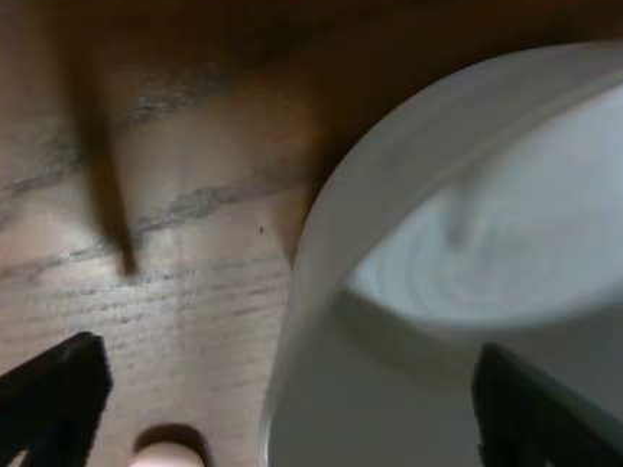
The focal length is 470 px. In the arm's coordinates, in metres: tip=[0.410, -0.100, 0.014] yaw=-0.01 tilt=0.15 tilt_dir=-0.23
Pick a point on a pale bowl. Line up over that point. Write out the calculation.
Pale bowl: pixel (521, 237)
Where the gripper would land: (269, 298)
Offset right in the picture ≈ 0.063 m
Offset up in the picture ≈ 0.015 m
Picture right, in the arm's axes = (cos(yaw), sin(yaw)) = (cos(-0.01), sin(-0.01)) = (1.000, -0.010)
Picture up, in the arm's axes = (-sin(yaw), cos(yaw)) = (0.010, 1.000)
Move = offset right · picture right + offset up · picture up = 0.063 · (1.000, -0.010) + 0.015 · (0.010, 1.000) = (0.063, 0.014) m
Goal = tip + move = (0.410, -0.100) + (0.063, 0.014) = (0.473, -0.086) m
Distance to move = √(0.063² + 0.014²) = 0.065 m
Lined up to begin with (within 0.02 m)? 0.065 ≥ 0.02, so no
